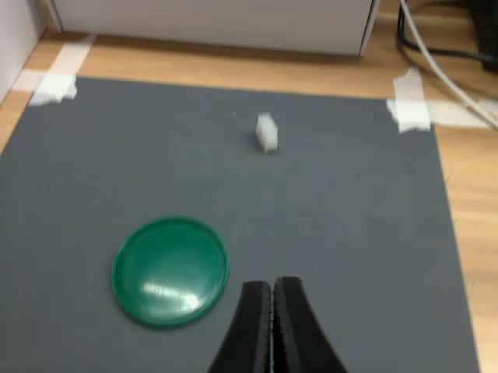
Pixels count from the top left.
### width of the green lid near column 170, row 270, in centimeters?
8.5 centimeters

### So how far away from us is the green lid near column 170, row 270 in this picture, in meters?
0.358 meters

